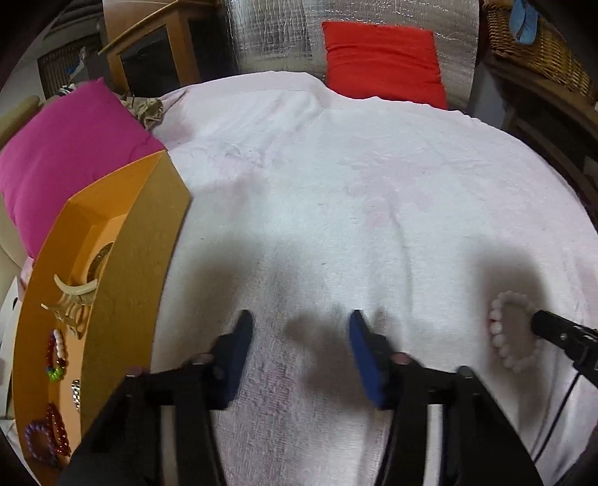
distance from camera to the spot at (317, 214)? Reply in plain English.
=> Around 19.7 cm.
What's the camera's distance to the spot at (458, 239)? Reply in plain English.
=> That's 16.1 cm.
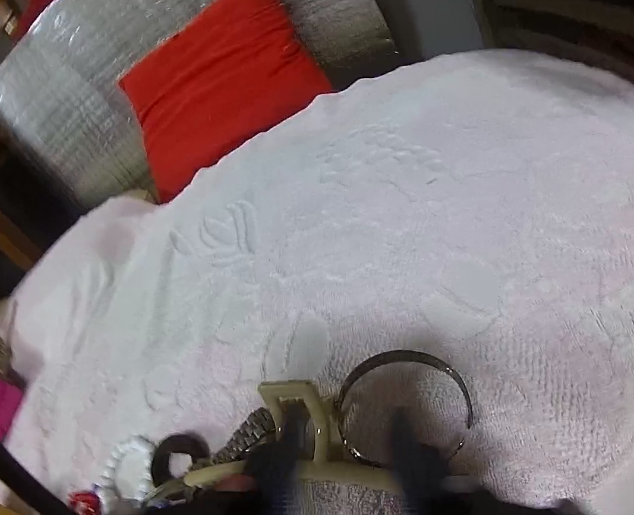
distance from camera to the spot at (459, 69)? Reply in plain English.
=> Around 39.6 cm.
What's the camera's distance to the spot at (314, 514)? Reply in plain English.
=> That's 14.1 cm.
